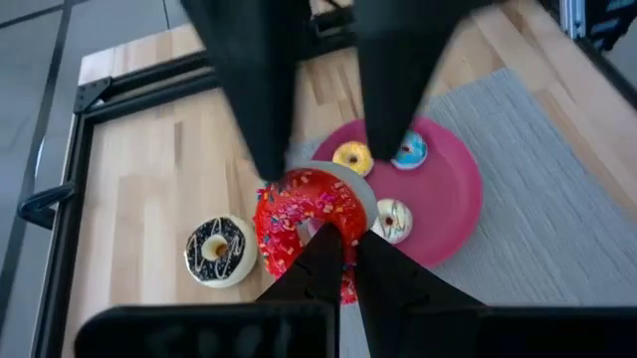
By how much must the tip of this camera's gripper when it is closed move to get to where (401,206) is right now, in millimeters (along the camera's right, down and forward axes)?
(77, 7, 242)

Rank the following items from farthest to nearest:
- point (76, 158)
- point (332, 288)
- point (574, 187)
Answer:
point (76, 158)
point (574, 187)
point (332, 288)

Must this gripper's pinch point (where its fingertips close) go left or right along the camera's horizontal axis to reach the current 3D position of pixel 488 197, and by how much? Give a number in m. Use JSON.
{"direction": "right", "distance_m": 0.178}

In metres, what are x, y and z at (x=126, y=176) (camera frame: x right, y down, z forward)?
(-0.286, -0.009, 0.470)

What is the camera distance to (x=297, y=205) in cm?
10.1

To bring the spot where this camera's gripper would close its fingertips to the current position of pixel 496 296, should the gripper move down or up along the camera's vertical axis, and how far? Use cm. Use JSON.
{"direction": "down", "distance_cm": 9.4}

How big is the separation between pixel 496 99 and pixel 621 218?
18.8cm

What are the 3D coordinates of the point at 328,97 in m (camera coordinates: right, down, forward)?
(0.011, -0.123, 0.469)

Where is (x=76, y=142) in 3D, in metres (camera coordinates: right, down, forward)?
(-0.382, -0.062, 0.497)

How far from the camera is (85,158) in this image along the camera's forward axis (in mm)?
490

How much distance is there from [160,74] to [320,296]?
588 millimetres

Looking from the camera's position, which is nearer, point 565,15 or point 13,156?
point 565,15

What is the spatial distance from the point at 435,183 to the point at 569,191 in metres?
0.14

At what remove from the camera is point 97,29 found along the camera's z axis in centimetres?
211.3

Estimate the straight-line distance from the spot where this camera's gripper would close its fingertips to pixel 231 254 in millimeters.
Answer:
275

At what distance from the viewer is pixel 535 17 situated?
1.531ft

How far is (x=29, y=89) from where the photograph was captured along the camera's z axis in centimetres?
195.6

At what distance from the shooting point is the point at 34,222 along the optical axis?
1.460ft

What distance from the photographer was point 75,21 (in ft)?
7.28

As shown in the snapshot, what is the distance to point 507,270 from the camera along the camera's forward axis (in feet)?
1.07

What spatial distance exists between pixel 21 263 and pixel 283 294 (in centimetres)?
195.0

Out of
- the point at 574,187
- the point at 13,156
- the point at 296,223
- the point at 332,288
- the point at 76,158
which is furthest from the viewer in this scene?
the point at 13,156

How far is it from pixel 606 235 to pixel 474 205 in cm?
13.1

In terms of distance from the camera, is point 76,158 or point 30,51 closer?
point 76,158

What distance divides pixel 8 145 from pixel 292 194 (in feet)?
7.80

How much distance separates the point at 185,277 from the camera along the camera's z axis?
385 millimetres
